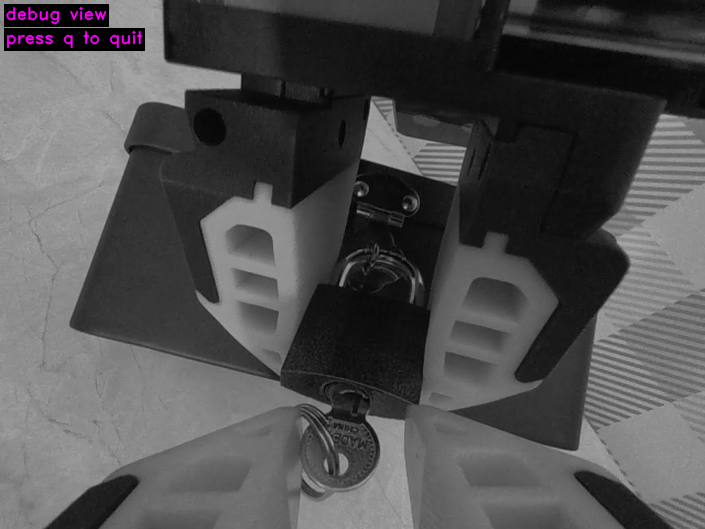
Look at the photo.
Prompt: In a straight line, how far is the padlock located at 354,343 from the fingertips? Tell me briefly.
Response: roughly 1.9 cm

